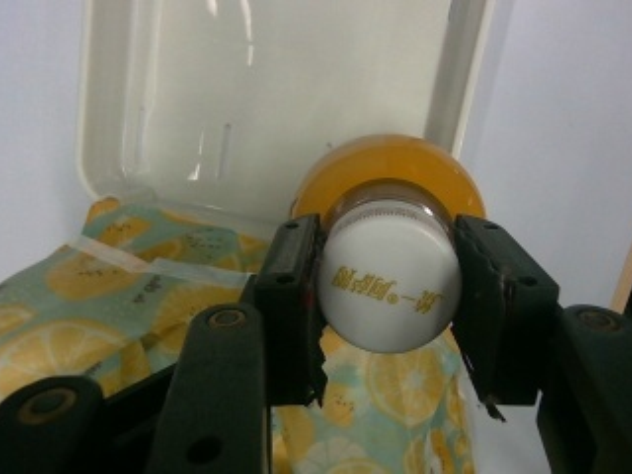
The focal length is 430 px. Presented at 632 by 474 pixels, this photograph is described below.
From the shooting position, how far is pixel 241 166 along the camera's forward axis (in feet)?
0.90

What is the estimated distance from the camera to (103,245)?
0.20 m

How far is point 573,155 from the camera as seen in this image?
24.6cm

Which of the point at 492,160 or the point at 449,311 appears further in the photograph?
the point at 492,160

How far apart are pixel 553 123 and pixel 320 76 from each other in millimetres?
141

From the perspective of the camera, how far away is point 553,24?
9.16 inches

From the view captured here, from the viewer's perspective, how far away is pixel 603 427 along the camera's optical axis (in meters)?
0.05

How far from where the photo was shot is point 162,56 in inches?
10.40

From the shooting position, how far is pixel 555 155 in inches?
9.74

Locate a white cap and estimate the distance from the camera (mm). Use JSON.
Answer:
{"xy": [388, 279], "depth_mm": 90}

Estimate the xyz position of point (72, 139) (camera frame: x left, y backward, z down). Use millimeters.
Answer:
(156, -286, -63)

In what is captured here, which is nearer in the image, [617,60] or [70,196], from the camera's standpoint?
[617,60]

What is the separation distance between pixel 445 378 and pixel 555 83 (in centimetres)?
17.9

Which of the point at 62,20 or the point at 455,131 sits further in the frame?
the point at 62,20

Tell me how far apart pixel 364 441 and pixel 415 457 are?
0.03 m

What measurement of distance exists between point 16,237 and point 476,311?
0.32 metres

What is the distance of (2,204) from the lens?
0.30 metres

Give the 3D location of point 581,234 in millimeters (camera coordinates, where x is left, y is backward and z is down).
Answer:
(-166, -256, -2)
